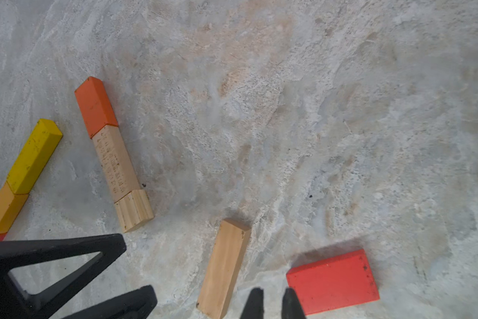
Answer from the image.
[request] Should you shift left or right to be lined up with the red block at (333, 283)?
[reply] Right.
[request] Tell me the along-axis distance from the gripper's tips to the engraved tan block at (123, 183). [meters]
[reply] 0.154 meters.
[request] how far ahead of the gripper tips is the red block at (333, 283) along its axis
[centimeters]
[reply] 6.5 centimeters.
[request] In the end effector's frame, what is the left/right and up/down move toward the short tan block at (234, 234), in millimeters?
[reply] Left by 35 millimeters, down by 62 millimeters.
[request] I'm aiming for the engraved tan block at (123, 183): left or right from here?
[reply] Left.
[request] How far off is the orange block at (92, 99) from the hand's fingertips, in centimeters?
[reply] 29.2 centimeters.
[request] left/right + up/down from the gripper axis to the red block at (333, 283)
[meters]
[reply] Right by 0.041 meters, down by 0.070 meters.
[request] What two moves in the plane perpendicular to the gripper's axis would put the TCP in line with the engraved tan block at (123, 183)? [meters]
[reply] Left by 0.154 meters, down by 0.048 meters.
